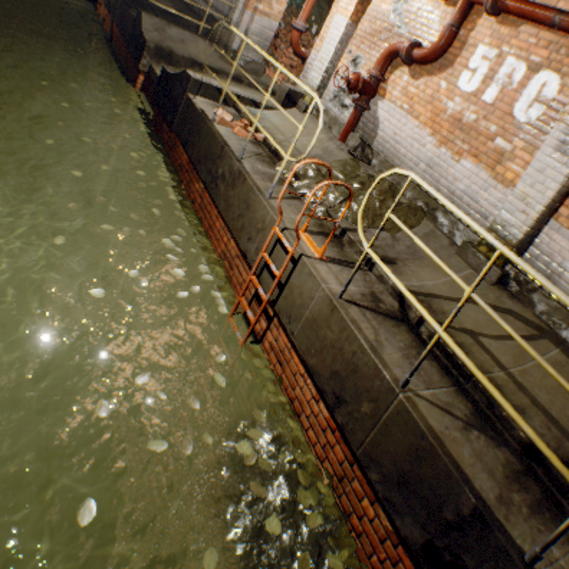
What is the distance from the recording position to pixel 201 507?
5.96 meters

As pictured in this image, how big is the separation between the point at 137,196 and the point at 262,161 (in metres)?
3.99

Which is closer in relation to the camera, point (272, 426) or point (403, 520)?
point (403, 520)

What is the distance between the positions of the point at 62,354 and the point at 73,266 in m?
2.39

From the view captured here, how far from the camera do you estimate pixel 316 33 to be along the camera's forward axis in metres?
15.0

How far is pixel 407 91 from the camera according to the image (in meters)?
6.53

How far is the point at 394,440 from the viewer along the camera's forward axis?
137 inches

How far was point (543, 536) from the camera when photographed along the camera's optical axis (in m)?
2.94

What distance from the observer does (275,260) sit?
196 inches

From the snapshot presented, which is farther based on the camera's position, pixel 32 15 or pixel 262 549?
pixel 32 15

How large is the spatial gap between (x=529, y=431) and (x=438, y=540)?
3.22 feet

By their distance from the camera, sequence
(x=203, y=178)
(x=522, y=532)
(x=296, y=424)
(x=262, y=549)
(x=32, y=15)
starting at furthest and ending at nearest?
1. (x=32, y=15)
2. (x=203, y=178)
3. (x=262, y=549)
4. (x=296, y=424)
5. (x=522, y=532)

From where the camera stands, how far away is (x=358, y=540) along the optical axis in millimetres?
3832

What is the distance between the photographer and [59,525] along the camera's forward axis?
6.68m

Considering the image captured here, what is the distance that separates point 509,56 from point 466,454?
4690 millimetres

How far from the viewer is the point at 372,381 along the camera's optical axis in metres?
3.70

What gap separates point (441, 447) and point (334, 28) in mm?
7382

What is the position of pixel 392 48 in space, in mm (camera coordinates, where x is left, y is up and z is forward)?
(-1682, 3669, 6560)

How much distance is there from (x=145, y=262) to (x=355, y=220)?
445cm

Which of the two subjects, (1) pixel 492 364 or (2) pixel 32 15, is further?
(2) pixel 32 15

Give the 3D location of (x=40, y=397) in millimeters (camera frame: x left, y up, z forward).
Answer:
(3797, -1697, 8014)

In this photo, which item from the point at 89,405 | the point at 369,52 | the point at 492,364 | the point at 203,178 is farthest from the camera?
the point at 89,405

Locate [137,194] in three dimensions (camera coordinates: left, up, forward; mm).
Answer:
(2917, 1859, 9381)
